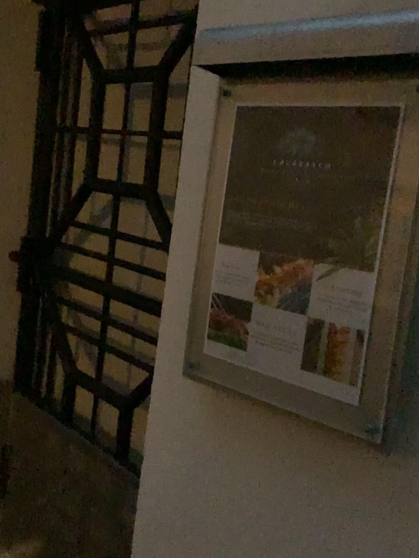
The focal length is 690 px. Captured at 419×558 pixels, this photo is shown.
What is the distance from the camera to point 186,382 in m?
1.24

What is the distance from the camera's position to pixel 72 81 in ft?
8.02

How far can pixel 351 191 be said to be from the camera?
0.97 meters

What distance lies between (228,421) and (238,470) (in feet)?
0.27

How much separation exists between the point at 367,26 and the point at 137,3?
1416 millimetres

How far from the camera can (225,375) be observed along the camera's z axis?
1136mm

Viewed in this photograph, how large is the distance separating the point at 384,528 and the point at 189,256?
534 millimetres

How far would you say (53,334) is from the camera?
2.50 metres

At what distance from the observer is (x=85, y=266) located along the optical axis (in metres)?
2.35

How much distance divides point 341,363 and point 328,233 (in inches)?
7.3

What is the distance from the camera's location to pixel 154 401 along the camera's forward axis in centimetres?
131

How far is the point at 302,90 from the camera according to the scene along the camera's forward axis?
3.37ft

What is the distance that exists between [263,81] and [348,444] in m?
0.57

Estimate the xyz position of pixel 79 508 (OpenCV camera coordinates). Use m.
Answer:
(-0.40, 0.70, 2.12)

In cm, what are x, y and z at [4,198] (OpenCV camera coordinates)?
(-75, -30, 250)

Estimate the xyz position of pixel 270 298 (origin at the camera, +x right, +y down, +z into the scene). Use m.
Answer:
(0.09, 0.03, 1.07)

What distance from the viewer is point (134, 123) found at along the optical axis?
7.10ft
